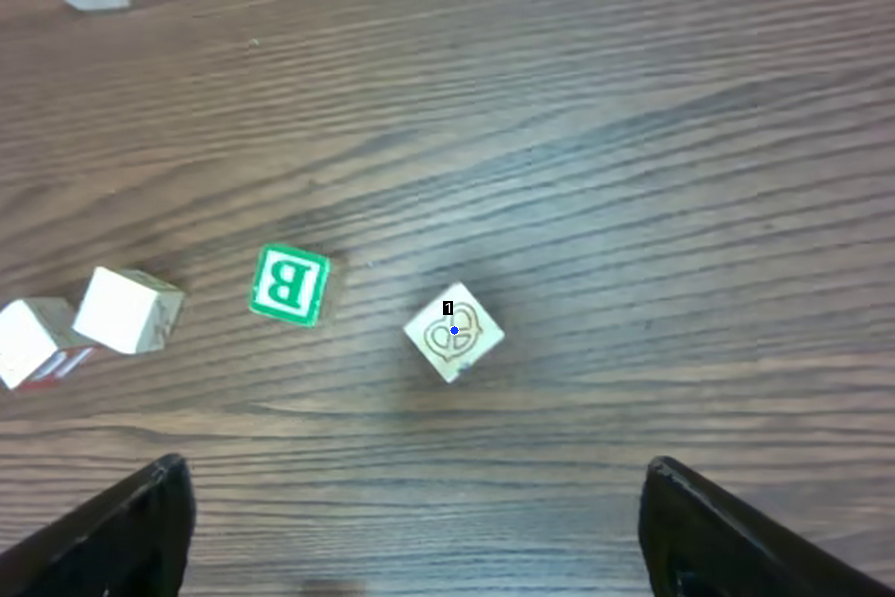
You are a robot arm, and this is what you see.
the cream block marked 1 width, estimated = 0.030 metres
